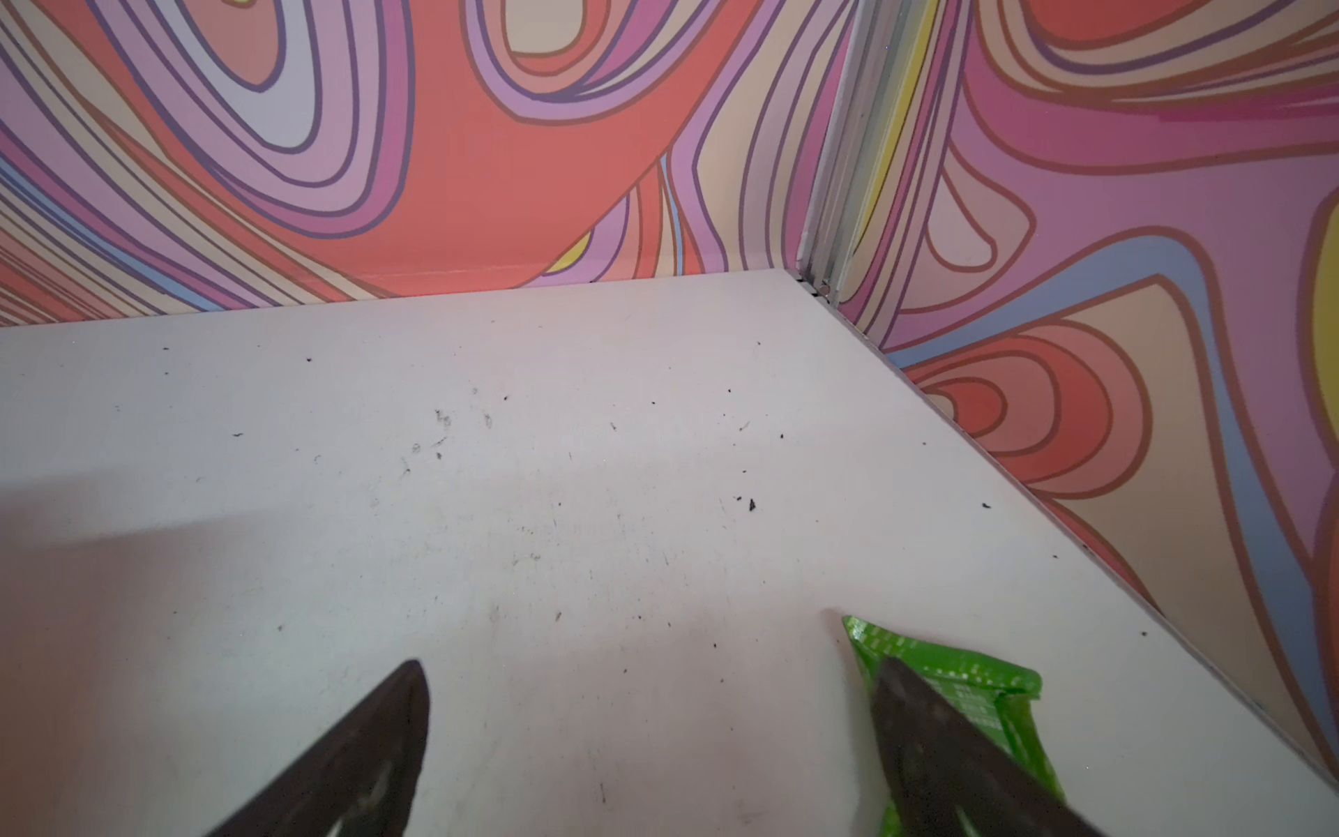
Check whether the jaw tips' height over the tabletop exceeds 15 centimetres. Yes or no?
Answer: no
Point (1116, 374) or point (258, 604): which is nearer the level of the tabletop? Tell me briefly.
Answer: Of point (1116, 374) and point (258, 604), point (258, 604) is lower.
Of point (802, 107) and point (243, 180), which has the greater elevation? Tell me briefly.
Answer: Of point (802, 107) and point (243, 180), point (802, 107) is higher.
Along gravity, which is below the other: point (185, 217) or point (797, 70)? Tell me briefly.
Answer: Of point (185, 217) and point (797, 70), point (185, 217) is lower.
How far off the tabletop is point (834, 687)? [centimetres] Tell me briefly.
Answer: Measured up from the tabletop, point (834, 687) is at 0.0 centimetres.
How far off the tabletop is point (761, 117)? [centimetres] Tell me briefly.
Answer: Measured up from the tabletop, point (761, 117) is at 11.3 centimetres.
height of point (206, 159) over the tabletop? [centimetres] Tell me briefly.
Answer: Measured up from the tabletop, point (206, 159) is at 8.9 centimetres.
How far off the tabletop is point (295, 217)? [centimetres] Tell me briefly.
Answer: Relative to the tabletop, the height of point (295, 217) is 5.0 centimetres.
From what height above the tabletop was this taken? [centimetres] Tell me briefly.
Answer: The lens's height over the tabletop is 18.3 centimetres.
